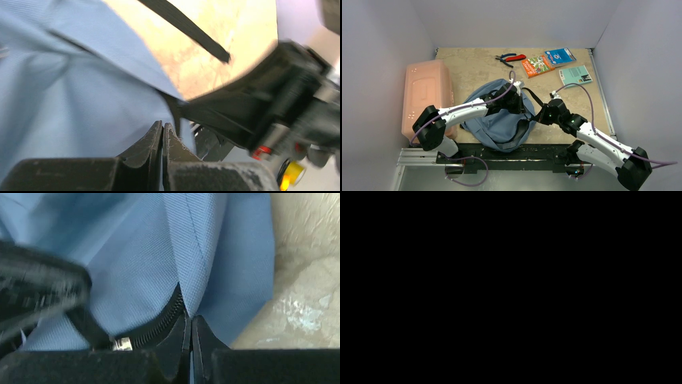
Query: Before grasping the zip at (153, 330), should you move the gripper right?
Result: no
Query: Please report the distance between the lens and the zip at (153, 330). In centimeters, please. Round it. Leave out the unit.
Result: 15
